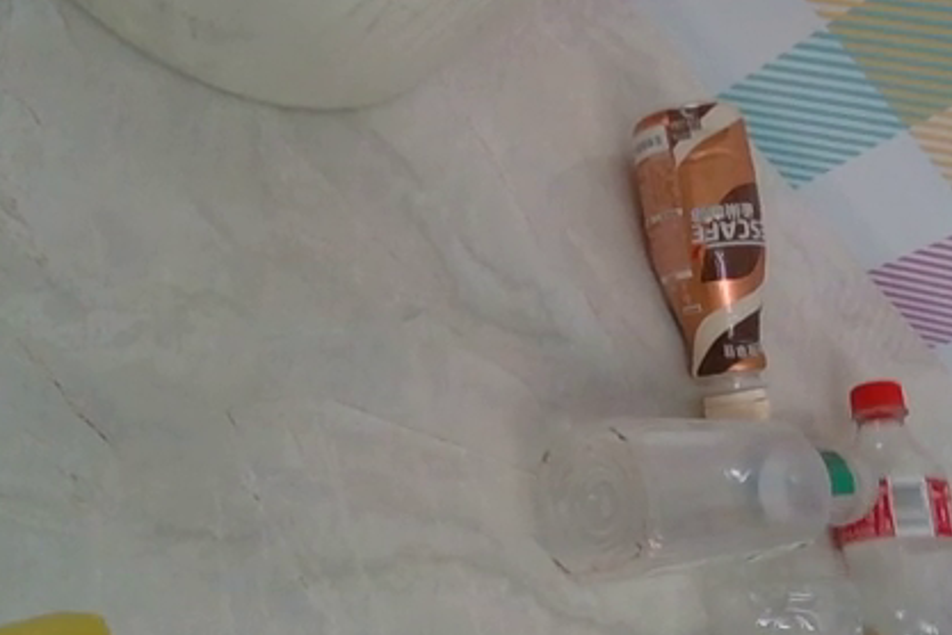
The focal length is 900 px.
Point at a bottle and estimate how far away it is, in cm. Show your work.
Pixel: (635, 494)
Opposite edges: (691, 421), (705, 558)
Size in the image = sqrt((705 - 691)^2 + (558 - 421)^2) = 138 px
True size ≈ 5.6 cm
Distance = focal length * true size / size in the image = 900 * 5.6 / 138 = 36.5 cm
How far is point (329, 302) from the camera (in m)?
0.343
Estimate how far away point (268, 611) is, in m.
0.291
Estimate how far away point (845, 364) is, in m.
0.576
